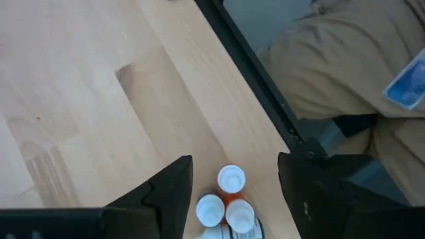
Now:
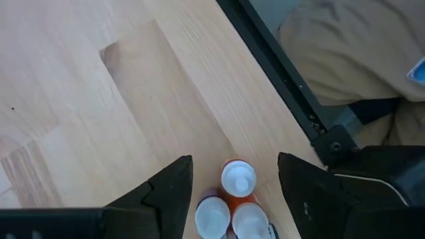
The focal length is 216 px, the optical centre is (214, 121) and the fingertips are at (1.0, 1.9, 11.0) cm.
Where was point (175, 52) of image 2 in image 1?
[180, 73]
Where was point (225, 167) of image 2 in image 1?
[221, 169]
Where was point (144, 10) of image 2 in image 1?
[154, 38]
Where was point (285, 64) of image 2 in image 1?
[270, 86]
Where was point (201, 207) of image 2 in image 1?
[201, 202]
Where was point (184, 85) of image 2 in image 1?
[187, 101]
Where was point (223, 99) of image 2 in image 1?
[219, 114]
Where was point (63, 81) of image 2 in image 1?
[83, 96]
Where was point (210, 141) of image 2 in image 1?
[208, 148]
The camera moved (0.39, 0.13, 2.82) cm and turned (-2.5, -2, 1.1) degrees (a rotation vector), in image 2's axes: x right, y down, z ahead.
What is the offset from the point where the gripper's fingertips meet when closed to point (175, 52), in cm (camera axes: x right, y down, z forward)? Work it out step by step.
In image 1: (180, 73)
Lens distortion: small, but there's too little parallax to triangulate reliably
Depth by eye ≈ 14.6 cm
Right of the camera = (x − centre x) × depth / focal length = (175 − 214) × 14.6 / 216 = -2.6 cm
Down from the camera = (y − centre y) × depth / focal length = (52 − 121) × 14.6 / 216 = -4.7 cm
From the fingertips = (right, down, depth) − fingertips = (-2.6, -4.7, 14.6) − (1.0, 1.9, 11.0) = (-3.6, -6.6, 3.6) cm
Between the fingers? no
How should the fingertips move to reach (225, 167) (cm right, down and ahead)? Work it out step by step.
In image 1: (221, 169)
Lens distortion: small
Without the rotation = (221, 169) rotated by (2.5, 2, -1.1) degrees = (229, 159)
Shift in y = 159 − 167 = -8 px, too small to triangulate
Depth by eye ≈ 10.6 cm
Right of the camera = (x − centre x) × depth / focal length = (225 − 214) × 10.6 / 216 = 0.5 cm
Down from the camera = (y − centre y) × depth / focal length = (167 − 121) × 10.6 / 216 = 2.3 cm
From the fingertips = (right, down, depth) − fingertips = (0.5, 2.3, 10.6) − (1.0, 1.9, 11.0) = (-0.5, 0.4, -0.4) cm
Between the fingers? yes
